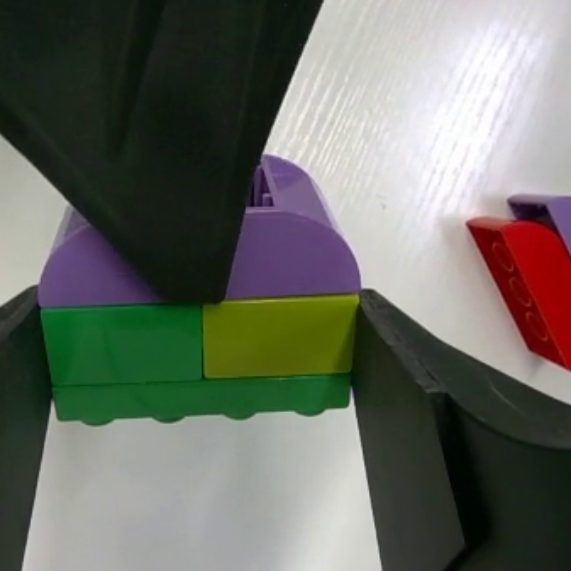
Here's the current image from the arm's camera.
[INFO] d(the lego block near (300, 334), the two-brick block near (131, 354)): 3.4 centimeters
